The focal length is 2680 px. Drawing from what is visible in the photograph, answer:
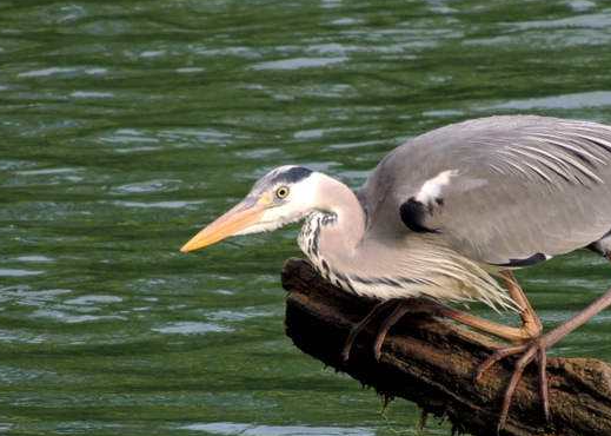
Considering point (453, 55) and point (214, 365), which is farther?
point (453, 55)

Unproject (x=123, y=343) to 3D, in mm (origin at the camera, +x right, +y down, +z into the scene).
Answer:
(-1183, 813, 17350)

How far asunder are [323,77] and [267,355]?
9.87 metres

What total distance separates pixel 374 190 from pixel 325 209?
2.68ft

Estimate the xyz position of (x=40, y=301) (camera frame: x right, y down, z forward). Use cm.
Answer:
(-183, 57, 1847)

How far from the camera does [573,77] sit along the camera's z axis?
25.5 m

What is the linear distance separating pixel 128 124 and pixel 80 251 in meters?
5.02

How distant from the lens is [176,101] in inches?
1018

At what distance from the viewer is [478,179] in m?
12.9

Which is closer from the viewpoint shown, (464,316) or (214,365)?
(464,316)

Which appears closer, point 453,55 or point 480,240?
point 480,240

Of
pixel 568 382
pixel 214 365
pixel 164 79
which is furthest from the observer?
pixel 164 79

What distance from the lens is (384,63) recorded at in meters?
27.0

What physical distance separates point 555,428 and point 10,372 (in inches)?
219

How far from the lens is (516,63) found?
26.4 m

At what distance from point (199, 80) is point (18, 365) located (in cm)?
1029

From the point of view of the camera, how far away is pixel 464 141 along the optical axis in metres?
13.1

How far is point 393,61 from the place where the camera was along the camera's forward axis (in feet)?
88.7

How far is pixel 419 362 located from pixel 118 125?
13.4 m

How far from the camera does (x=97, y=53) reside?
28291mm

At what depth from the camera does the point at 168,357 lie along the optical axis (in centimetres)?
1689

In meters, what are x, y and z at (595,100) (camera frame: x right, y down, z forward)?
(2.61, -1.05, 24.08)

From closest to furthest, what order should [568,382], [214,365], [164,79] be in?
[568,382] < [214,365] < [164,79]
